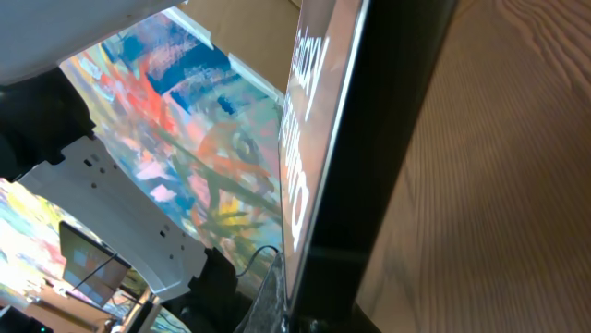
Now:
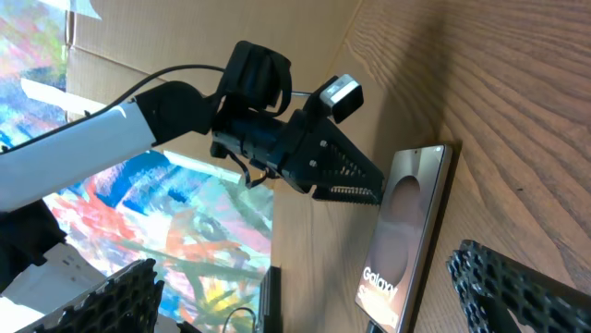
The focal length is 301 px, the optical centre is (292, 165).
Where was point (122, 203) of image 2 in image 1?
[169, 92]
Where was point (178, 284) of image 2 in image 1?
[198, 188]
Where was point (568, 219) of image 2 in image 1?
out of view
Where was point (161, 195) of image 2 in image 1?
[210, 99]
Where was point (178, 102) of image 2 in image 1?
moved
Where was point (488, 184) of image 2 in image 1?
out of view
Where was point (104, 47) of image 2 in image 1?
out of view
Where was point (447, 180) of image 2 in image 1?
out of view
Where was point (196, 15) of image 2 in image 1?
out of view
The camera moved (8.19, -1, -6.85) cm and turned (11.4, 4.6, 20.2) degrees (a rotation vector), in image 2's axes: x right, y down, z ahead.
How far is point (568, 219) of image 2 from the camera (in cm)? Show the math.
In image 1: out of view, so can't triangulate
Depth ~ 15.4 cm
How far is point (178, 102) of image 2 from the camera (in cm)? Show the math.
In image 1: it moved, so can't triangulate
Depth ~ 31.0 cm
